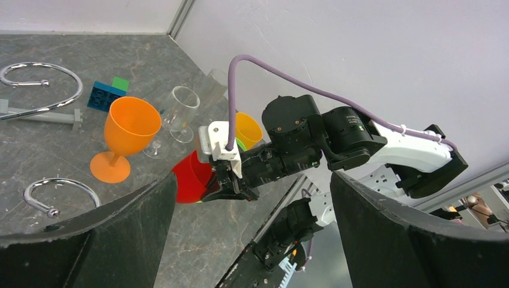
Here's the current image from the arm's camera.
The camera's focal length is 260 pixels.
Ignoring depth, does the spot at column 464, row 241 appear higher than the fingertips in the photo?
no

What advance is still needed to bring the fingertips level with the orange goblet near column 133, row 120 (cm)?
26.0 centimetres

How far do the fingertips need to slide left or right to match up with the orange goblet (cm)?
22.8 centimetres to the left

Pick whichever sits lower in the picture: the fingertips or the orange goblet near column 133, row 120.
the fingertips

